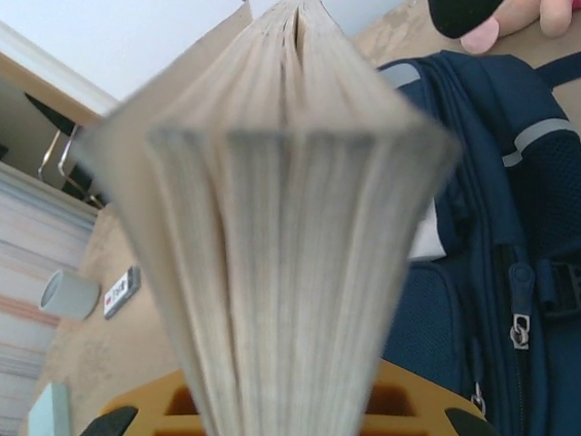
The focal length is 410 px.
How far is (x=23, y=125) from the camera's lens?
9.221 ft

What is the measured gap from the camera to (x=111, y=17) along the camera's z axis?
0.620 m

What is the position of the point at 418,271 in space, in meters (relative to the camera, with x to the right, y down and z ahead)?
(0.083, 0.035, 0.265)

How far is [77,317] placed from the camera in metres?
0.713

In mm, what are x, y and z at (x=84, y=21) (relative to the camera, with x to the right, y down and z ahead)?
(-324, -310, 628)

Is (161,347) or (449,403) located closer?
(449,403)

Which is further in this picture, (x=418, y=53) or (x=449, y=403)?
(x=418, y=53)

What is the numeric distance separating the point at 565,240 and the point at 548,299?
0.127 ft

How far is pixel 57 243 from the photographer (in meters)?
0.900

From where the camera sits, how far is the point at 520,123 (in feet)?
0.877

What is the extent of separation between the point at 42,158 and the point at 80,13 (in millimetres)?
2770

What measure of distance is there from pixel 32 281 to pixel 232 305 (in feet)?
3.146

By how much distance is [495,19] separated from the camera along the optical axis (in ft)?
1.106

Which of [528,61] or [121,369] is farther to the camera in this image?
[121,369]

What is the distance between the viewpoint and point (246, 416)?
0.054 metres

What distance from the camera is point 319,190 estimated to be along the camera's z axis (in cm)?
5.2

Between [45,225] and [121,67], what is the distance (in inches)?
16.55
